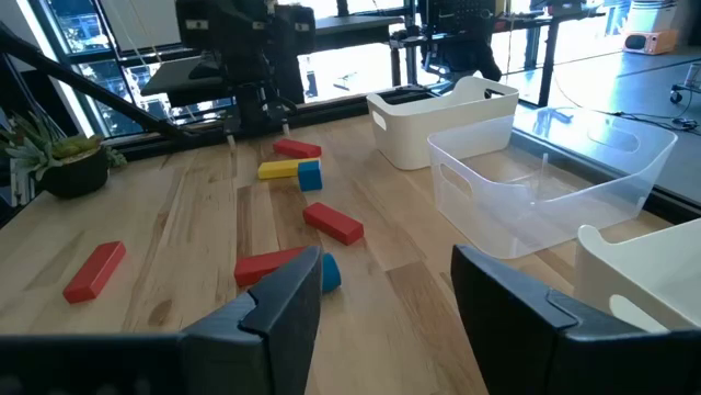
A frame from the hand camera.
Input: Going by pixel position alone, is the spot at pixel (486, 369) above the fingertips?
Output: No.
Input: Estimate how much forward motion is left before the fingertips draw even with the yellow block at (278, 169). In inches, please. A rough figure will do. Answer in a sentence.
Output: The forward distance from the fingertips along the tool axis to the yellow block at (278, 169) is 16 inches.
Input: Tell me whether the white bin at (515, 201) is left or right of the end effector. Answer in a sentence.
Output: To grasp the white bin at (515, 201), the jaws have to slide right.
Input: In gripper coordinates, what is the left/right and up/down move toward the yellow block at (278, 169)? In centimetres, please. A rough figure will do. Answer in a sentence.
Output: It's 12 centimetres to the left and 9 centimetres down in the gripper's frame.
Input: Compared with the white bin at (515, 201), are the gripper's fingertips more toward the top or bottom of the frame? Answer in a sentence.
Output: The gripper's fingertips are nearer the bottom of the frame than the white bin at (515, 201).
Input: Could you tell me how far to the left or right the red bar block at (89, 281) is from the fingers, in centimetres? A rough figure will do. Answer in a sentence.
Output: I need to move sideways to line up with the red bar block at (89, 281), and the move is 27 centimetres to the left.
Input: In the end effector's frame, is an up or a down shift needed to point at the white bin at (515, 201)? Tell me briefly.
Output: Shift down.
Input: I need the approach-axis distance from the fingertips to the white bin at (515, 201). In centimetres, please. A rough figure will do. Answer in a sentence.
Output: Along the gripper's pointing direction, the white bin at (515, 201) lies ahead of the fingertips by 17 centimetres.
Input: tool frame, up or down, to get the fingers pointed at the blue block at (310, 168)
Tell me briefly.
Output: You'd move down.
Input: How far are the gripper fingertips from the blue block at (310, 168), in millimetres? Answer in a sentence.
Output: Measured at the fingertips, my distance to the blue block at (310, 168) is 376 millimetres.
